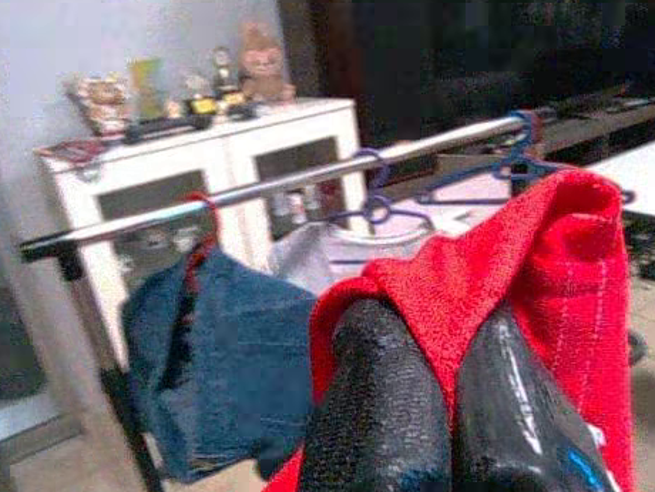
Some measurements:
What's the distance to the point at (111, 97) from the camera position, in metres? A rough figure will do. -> 1.49 m.
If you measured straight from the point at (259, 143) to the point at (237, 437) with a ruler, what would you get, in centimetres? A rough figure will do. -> 82 cm.
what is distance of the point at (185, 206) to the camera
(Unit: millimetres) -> 691 mm.
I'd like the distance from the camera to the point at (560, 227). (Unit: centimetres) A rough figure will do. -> 10 cm.
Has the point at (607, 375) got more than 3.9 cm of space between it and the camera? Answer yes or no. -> Yes.
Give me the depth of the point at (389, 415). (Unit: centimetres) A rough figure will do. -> 6 cm.
